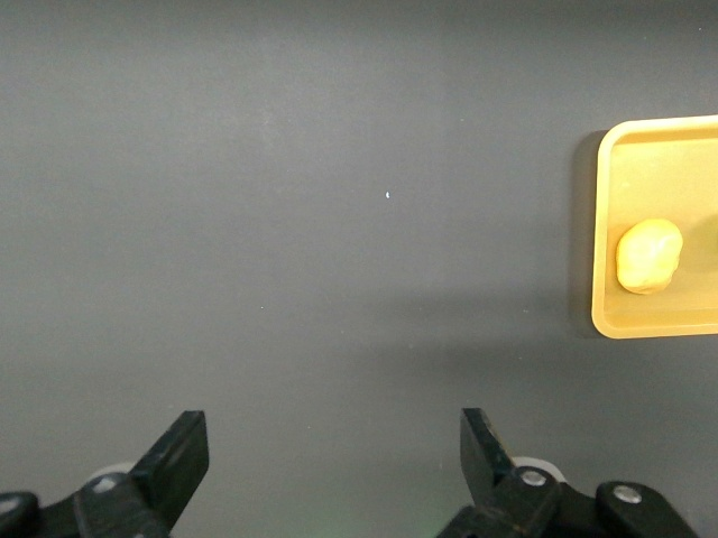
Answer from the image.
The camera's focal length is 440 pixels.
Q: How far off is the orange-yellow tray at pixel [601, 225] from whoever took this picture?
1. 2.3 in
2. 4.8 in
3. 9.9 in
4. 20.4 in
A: 4
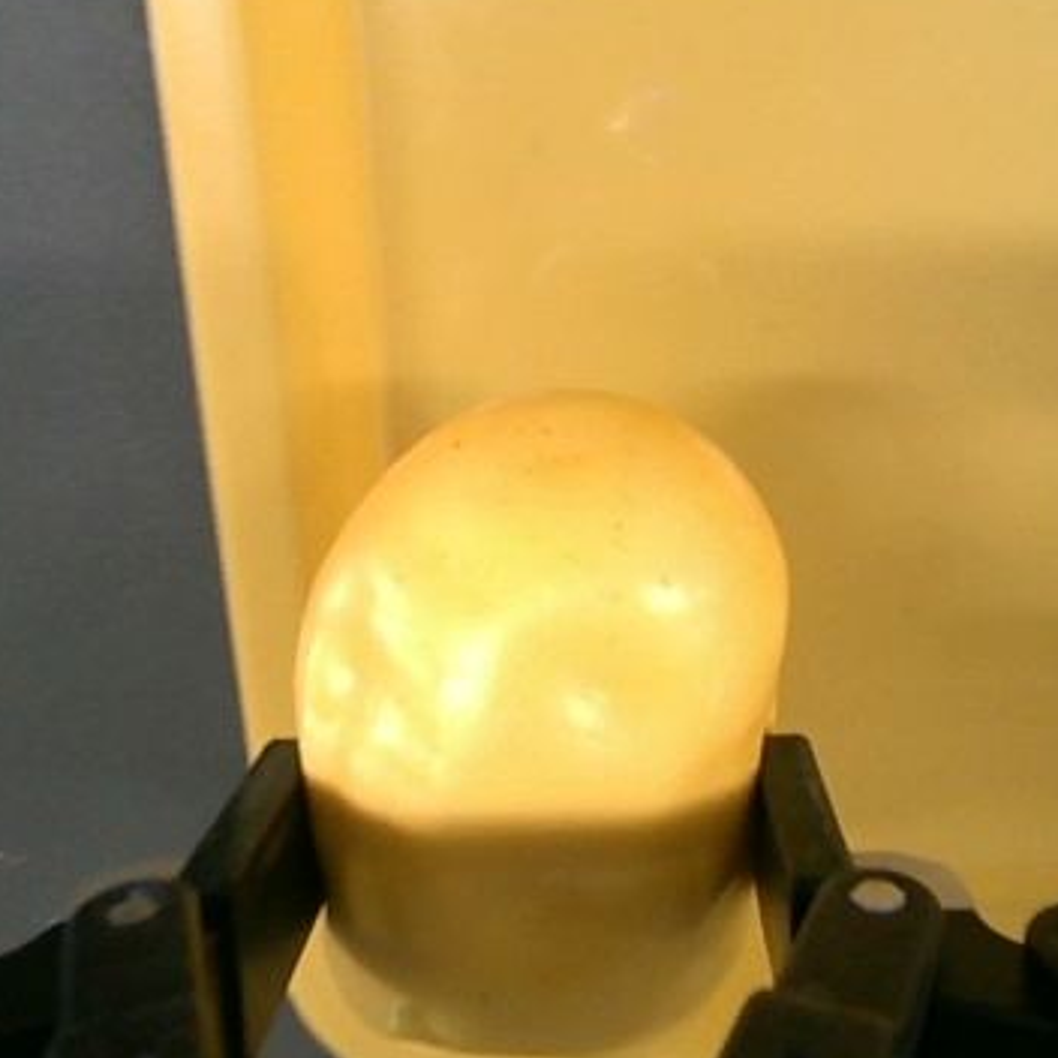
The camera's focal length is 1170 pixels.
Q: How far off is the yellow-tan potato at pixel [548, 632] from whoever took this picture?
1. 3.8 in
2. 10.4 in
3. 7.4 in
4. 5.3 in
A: 4
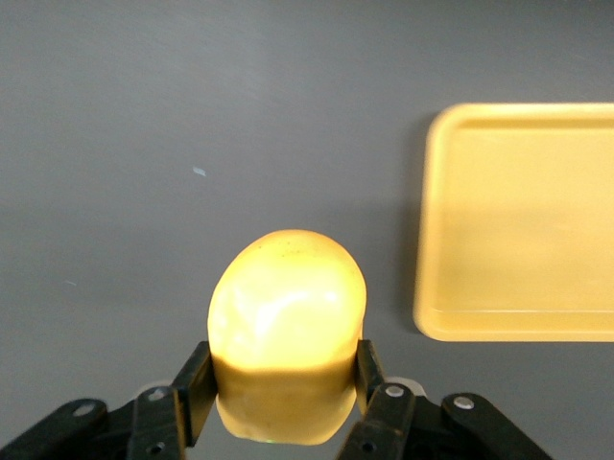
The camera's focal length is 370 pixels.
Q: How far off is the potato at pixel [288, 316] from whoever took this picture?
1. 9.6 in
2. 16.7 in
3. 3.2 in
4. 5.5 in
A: 4
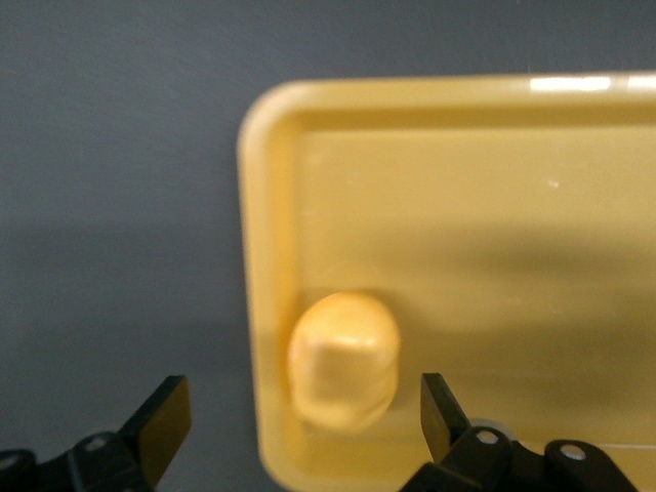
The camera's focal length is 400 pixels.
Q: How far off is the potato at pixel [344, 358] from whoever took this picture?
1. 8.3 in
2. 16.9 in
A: 1
